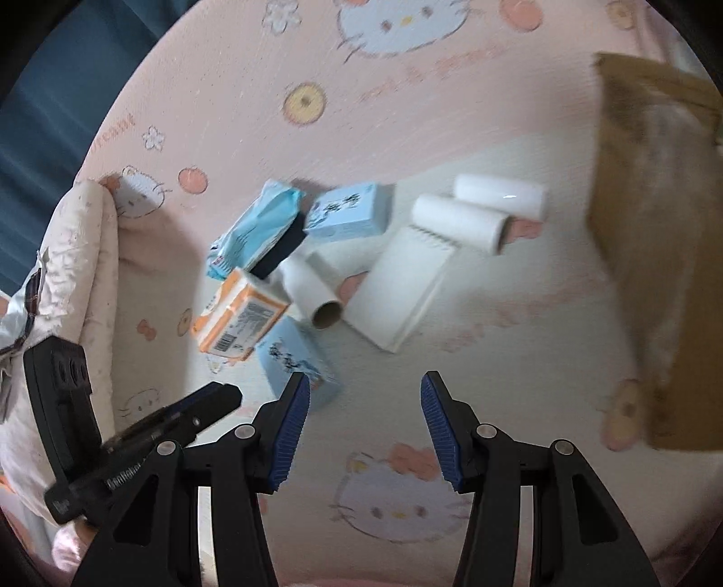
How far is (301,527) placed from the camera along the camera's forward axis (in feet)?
0.765

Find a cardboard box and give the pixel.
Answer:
(655, 270)

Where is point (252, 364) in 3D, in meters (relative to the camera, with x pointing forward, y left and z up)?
(0.362, 0.152, -0.087)

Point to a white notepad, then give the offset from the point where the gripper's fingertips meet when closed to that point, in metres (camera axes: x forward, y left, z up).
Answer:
[402,288], offset (0.167, -0.044, 0.051)

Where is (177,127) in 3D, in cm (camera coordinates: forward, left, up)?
(32.6, 31.3, 30.0)

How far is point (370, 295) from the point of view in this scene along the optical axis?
1.020 feet

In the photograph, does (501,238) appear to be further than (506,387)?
Yes

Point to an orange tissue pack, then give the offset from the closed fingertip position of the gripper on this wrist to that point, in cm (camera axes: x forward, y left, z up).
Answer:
(240, 320), offset (17.4, 14.2, 1.6)

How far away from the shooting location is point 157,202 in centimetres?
44.6

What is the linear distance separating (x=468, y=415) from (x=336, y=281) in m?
0.275

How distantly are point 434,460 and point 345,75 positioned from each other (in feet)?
1.524

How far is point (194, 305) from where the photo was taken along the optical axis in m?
0.515

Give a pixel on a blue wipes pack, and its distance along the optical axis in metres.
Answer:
(258, 230), 0.338 metres

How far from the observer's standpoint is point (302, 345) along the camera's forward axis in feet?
0.987

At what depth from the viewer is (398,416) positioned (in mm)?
246

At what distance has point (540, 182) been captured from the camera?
26.3cm

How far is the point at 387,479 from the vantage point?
223 millimetres

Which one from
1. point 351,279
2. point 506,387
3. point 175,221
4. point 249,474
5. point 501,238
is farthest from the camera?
point 175,221

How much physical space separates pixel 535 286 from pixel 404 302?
137 millimetres

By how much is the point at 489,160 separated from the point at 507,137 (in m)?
0.059

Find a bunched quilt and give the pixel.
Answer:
(82, 252)

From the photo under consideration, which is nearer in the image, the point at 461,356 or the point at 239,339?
the point at 461,356
